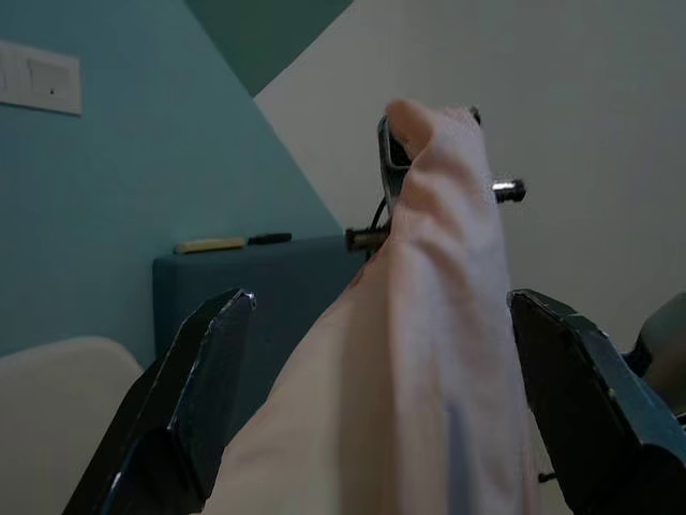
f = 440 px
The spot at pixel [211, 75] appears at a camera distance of 0.903 m.
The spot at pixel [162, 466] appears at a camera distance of 0.067 m.
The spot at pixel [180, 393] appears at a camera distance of 0.070 m.
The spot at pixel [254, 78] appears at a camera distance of 0.972 m.
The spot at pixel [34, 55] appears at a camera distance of 0.676 m.
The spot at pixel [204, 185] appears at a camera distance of 0.913 m.
